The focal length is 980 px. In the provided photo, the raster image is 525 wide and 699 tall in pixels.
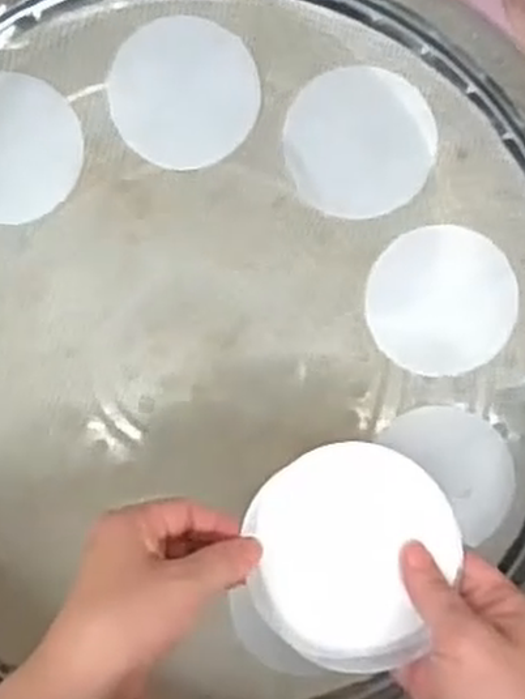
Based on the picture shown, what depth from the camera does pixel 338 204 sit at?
634mm

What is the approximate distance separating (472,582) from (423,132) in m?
0.293

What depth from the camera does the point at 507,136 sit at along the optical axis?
25.21 inches

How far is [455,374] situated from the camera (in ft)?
2.148

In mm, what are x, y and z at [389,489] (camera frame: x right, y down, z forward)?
(62, 69, 494)

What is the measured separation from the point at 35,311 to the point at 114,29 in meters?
0.190

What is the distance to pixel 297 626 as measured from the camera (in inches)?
19.32

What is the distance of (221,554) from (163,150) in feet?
0.906

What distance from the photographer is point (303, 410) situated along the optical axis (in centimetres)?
65.9

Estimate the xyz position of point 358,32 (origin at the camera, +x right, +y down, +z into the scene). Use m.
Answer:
(0.061, -0.203, 0.626)

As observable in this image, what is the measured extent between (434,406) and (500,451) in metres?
0.051

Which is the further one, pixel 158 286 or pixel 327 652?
pixel 158 286

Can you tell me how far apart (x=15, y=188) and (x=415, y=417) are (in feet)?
0.994

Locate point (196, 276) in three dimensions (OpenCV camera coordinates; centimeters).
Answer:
(-4.4, -4.8, 63.9)

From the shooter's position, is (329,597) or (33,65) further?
(33,65)

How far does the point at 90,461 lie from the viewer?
64.6cm

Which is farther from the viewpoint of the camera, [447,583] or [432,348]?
[432,348]

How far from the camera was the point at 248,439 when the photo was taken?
0.660 m

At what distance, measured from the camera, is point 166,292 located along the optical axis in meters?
0.638

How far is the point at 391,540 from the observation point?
19.35 inches

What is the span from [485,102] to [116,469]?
1.111 ft
